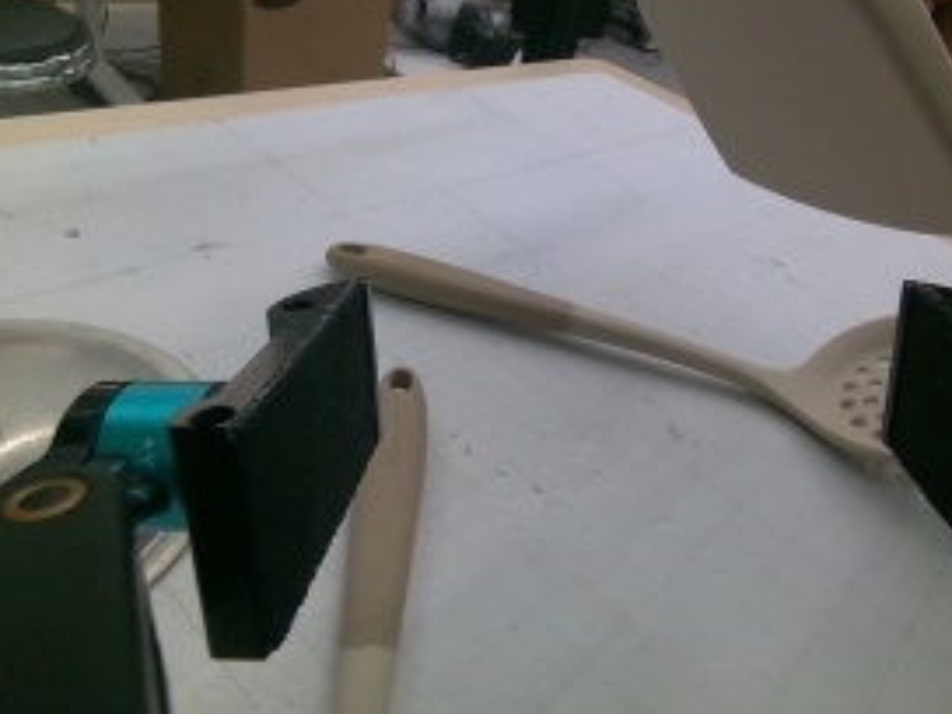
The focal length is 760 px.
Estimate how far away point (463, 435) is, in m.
0.297
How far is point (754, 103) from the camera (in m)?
0.208
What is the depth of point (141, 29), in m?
2.200
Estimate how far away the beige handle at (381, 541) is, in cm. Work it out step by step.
Actual span ≈ 1.9 cm
Endpoints: (350, 537), (412, 546)
Span in the image = √((412 - 350)² + (546 - 537)²) = 63 px
Depth = focal length × actual span / span in the image = 760 × 1.9 / 63 = 22.9 cm
